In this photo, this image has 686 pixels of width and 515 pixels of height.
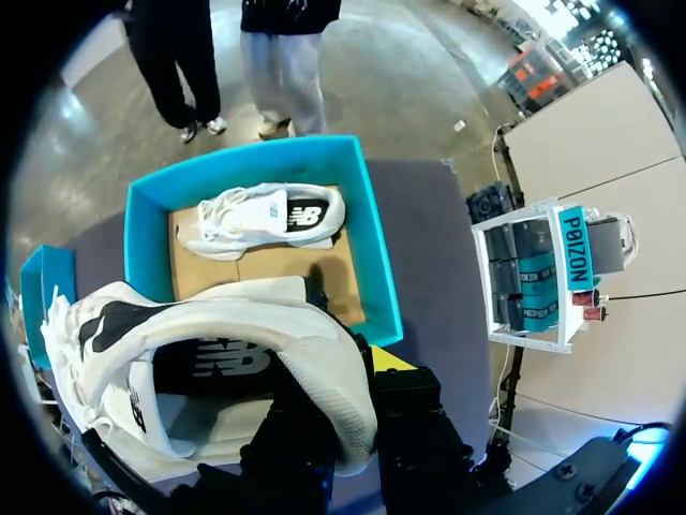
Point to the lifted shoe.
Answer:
(214, 333)

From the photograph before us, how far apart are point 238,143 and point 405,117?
1.239 m

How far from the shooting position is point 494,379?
1.510m

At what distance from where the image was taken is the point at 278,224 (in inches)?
11.32

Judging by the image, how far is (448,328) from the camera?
0.466 meters

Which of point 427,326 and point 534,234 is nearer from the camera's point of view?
point 427,326

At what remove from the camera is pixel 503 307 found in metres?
1.258

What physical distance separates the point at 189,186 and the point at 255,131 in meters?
1.197

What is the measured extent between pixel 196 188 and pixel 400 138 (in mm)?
1496

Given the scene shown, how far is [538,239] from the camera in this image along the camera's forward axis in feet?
3.394

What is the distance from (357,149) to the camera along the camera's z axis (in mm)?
294

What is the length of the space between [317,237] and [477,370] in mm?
511

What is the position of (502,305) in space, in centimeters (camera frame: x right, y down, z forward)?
(95.7, 27.6, 126.6)

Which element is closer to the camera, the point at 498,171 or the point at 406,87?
the point at 406,87

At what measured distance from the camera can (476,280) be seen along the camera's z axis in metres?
0.503

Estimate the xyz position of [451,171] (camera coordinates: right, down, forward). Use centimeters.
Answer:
(24.6, -24.3, 52.2)

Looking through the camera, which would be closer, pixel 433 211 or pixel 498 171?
pixel 433 211

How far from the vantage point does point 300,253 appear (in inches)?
15.43
